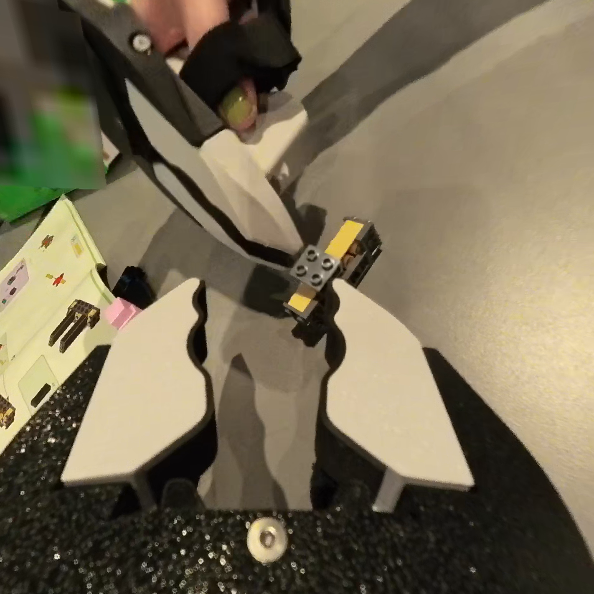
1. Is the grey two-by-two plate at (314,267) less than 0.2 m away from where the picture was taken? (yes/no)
Yes.
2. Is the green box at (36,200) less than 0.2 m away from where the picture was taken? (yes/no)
No.
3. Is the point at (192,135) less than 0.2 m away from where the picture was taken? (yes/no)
Yes.
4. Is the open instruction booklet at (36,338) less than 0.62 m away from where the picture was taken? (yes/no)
Yes.
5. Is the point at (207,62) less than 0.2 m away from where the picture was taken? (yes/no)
Yes.
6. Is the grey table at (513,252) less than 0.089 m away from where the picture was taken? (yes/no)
No.
